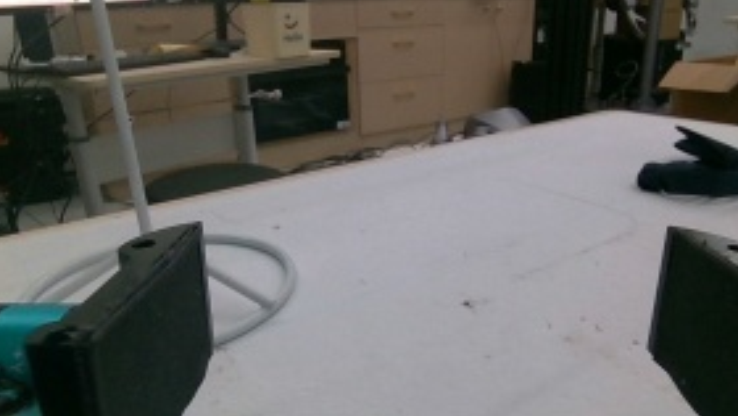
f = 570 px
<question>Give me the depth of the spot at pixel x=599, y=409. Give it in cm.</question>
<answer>20 cm</answer>
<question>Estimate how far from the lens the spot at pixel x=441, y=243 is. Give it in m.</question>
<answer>0.34 m</answer>
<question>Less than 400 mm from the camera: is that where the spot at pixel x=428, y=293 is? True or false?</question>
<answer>True</answer>
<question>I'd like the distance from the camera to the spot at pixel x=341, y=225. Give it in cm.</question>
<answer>38 cm</answer>
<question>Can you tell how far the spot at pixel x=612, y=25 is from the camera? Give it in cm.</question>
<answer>363 cm</answer>
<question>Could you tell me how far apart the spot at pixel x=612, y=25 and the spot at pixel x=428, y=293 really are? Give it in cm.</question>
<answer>386 cm</answer>
